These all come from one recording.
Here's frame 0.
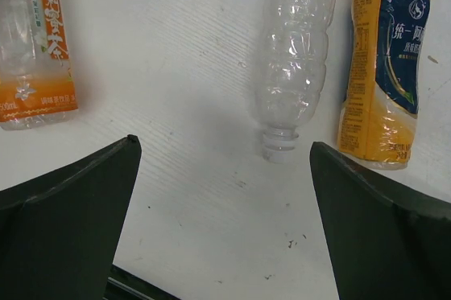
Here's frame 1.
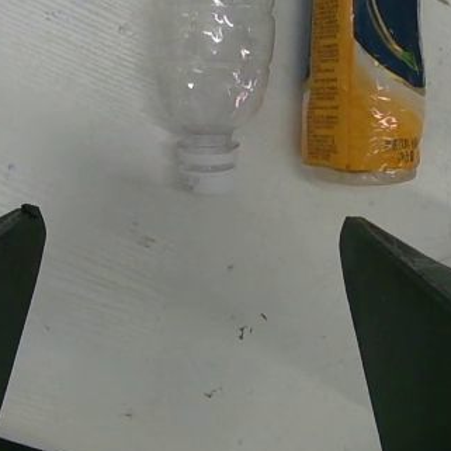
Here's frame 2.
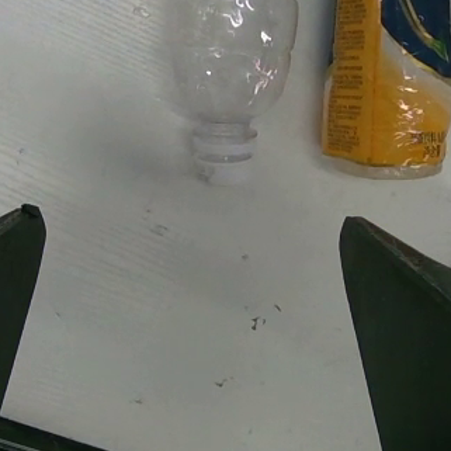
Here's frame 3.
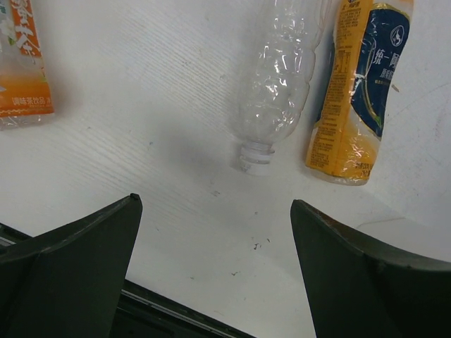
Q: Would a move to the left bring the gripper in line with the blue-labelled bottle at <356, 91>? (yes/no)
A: No
